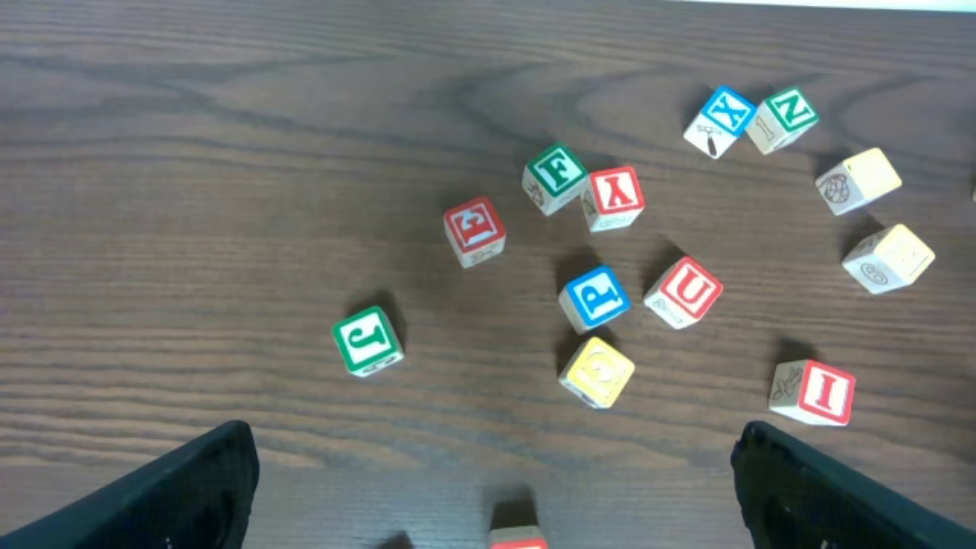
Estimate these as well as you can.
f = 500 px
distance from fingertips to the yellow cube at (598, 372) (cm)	20
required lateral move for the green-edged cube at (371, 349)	left
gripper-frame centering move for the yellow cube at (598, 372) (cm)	right: 6 and down: 10
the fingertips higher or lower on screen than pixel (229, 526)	higher
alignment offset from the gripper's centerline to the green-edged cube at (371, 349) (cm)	left: 7 and down: 9
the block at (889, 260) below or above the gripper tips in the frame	above
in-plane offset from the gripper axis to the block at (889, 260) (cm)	right: 25 and down: 5
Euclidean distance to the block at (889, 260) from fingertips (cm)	33
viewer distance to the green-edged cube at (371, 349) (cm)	28
